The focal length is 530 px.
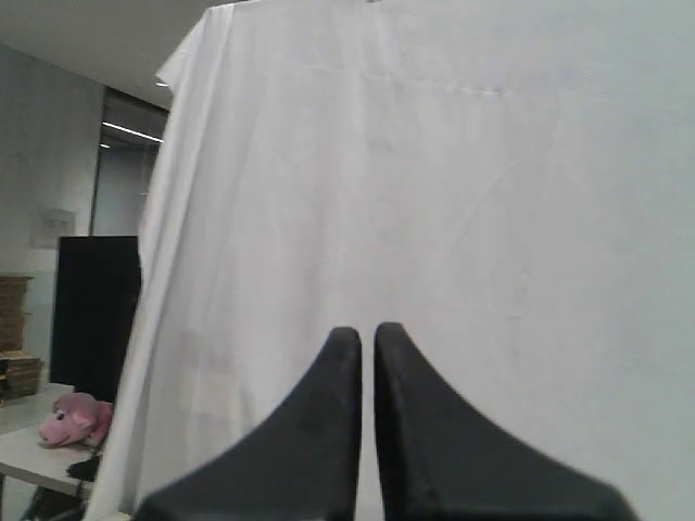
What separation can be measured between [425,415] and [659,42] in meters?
0.869

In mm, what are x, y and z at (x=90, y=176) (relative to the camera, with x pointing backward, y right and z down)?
(-5280, -2505, -616)

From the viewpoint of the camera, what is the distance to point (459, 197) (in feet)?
2.757

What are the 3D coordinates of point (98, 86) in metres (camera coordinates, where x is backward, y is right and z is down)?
(-5.301, -2.437, -1.503)

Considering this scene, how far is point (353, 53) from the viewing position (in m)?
0.945

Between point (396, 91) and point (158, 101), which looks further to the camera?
point (158, 101)

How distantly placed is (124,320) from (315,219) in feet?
2.061

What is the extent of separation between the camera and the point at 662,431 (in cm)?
69.5

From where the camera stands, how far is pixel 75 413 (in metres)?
1.358

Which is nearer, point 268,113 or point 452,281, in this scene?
point 452,281

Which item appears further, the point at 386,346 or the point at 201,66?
the point at 201,66

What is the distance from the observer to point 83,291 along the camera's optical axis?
1322 mm

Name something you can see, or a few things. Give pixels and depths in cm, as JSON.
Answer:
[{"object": "pink plush toy", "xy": [71, 421], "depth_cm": 133.8}]

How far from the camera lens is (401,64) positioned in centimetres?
91.4

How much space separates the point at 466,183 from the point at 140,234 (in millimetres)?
601

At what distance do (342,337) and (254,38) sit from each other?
39.31 inches

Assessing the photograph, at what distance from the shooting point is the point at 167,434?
0.991 meters

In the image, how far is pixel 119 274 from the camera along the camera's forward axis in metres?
1.281
